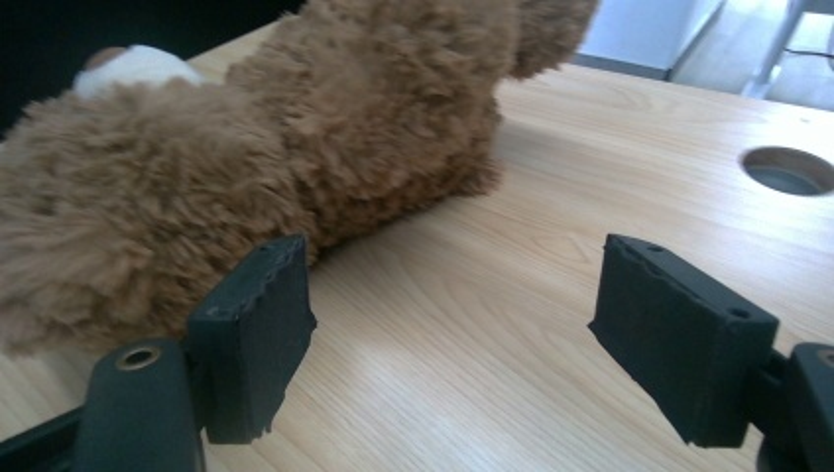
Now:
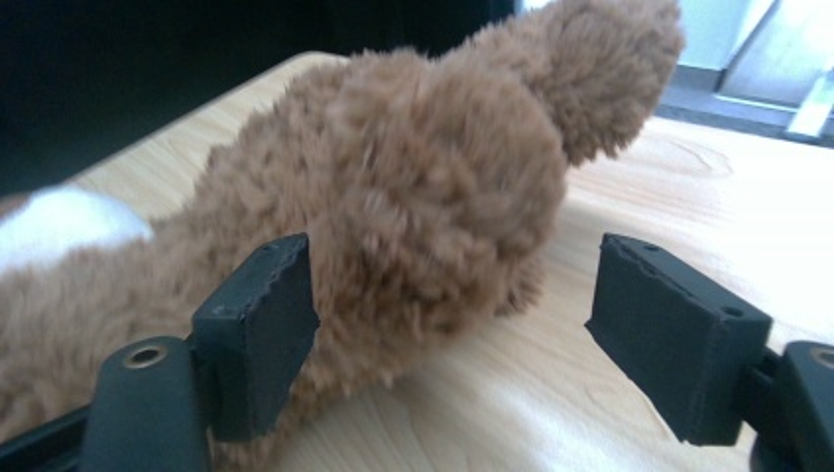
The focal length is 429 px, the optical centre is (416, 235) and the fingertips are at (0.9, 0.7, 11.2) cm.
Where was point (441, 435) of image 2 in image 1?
[425, 269]
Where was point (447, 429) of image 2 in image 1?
[429, 265]
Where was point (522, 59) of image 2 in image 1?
out of view
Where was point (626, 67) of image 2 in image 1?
out of view
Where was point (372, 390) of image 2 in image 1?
[367, 242]
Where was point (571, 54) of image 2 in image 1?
out of view
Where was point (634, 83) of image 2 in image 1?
[570, 7]
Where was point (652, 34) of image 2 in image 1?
out of view
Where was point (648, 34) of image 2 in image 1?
out of view
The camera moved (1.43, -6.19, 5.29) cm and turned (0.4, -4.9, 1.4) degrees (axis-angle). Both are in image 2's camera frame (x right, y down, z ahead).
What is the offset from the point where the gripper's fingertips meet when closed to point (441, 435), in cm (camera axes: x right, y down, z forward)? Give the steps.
In image 1: (425, 269)
Lens distortion: small
With the camera's turn undone = (425, 269) rotated by (-0.4, 4.9, -1.4) degrees = (463, 272)
Shift in y = 272 − 435 = -163 px
Pixels from centre = 272 − 235 = 37 px
Depth = (focal length × move down − pixels from centre × move ahead) / shift = (429 × (-6.19) − 37 × 5.29) / (-163) = (-2655.51 − 195.73) / (-163) = -2851.24 / (-163) = 17.5 cm
Right of the camera = (x − centre x) × depth / focal length = (441 − 416) × 17.5 / 429 = 1.0 cm
Down from the camera = (y − centre y) × depth / focal length = (435 − 235) × 17.5 / 429 = 8.2 cm
From the fingertips = (right, down, depth) − fingertips = (1.0, 8.2, 17.5) − (0.9, 0.7, 11.2) = (0.1, 7.5, 6.3) cm
Is that point where the fingertips would close? no
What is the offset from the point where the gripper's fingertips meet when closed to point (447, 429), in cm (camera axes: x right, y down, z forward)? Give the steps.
In image 1: (429, 265)
Lens distortion: small
With the camera's turn undone = (429, 265) rotated by (-0.4, 4.9, -1.4) degrees = (467, 267)
Shift in y = 267 − 429 = -162 px
Pixels from centre = 267 − 235 = 32 px
Depth = (focal length × move down − pixels from centre × move ahead) / shift = (429 × (-6.19) − 32 × 5.29) / (-162) = (-2655.51 − 169.28) / (-162) = -2824.79 / (-162) = 17.4 cm
Right of the camera = (x − centre x) × depth / focal length = (447 − 416) × 17.4 / 429 = 1.3 cm
Down from the camera = (y − centre y) × depth / focal length = (429 − 235) × 17.4 / 429 = 7.9 cm
From the fingertips = (right, down, depth) − fingertips = (1.3, 7.9, 17.4) − (0.9, 0.7, 11.2) = (0.4, 7.2, 6.2) cm
Is that point where the fingertips would close? no
